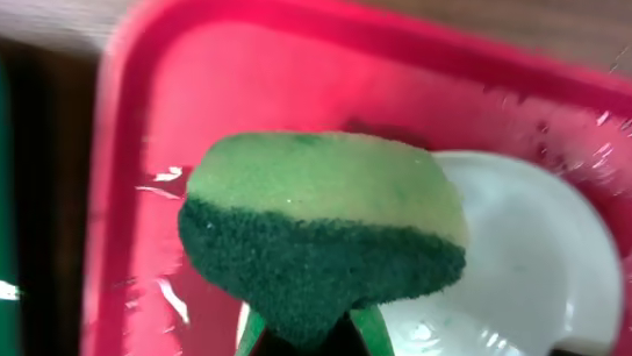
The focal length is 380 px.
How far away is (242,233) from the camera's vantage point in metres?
0.067

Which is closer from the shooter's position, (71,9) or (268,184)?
(268,184)

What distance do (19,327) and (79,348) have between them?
0.030 meters

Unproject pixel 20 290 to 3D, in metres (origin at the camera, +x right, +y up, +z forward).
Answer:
(-0.142, -0.054, 0.177)

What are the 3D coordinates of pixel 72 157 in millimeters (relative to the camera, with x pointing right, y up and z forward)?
(-108, 9, 166)

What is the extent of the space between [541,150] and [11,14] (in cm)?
24.1

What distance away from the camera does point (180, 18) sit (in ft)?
0.482

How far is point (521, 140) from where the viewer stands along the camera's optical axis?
0.592ft

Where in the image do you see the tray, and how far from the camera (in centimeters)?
[162, 151], 16.7 centimeters

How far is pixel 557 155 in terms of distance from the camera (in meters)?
0.184

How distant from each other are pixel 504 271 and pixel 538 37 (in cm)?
11.3

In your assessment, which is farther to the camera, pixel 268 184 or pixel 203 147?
pixel 203 147

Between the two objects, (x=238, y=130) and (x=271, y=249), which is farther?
(x=238, y=130)

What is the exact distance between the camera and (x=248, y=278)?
6.9 cm

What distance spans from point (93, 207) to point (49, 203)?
2.7 centimetres

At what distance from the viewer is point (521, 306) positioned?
0.197 meters

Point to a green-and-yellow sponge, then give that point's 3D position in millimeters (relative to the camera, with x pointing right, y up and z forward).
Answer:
(324,228), at (2, -9, 66)

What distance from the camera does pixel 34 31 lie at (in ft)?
0.504

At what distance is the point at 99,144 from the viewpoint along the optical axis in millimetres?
152
